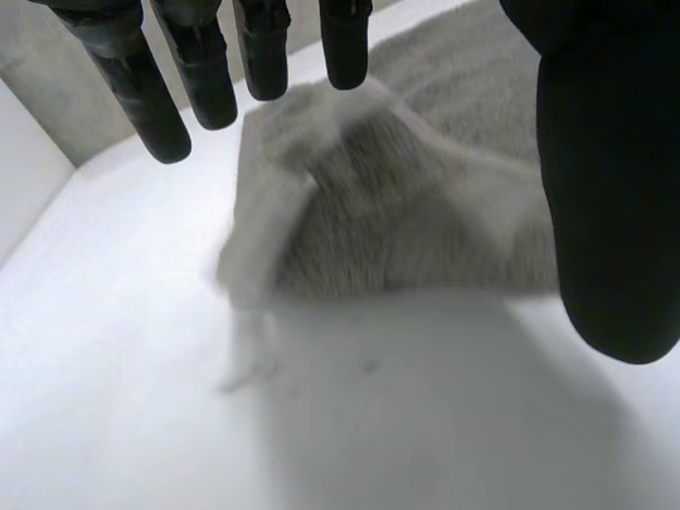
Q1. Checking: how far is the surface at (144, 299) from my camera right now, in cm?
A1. ~27.9 centimetres

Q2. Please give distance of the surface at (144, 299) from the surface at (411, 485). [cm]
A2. ~20.2 centimetres

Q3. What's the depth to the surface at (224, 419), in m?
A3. ~0.174 metres

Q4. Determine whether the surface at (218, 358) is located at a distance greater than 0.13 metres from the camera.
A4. Yes

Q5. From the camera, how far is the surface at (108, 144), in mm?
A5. ~695 millimetres

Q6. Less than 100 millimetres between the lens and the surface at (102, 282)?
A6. No

